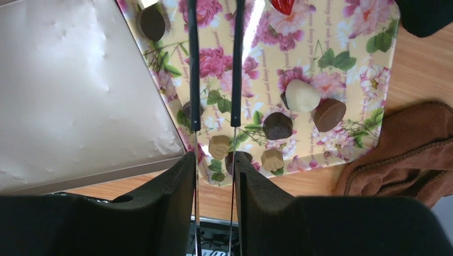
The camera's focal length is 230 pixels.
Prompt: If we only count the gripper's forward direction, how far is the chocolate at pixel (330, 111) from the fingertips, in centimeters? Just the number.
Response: 7.9

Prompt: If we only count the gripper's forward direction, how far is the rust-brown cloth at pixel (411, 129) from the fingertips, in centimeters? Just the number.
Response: 7.4

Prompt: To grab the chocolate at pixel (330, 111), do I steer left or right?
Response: right

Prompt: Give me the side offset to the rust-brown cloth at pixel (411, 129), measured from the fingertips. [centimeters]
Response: right 20.5

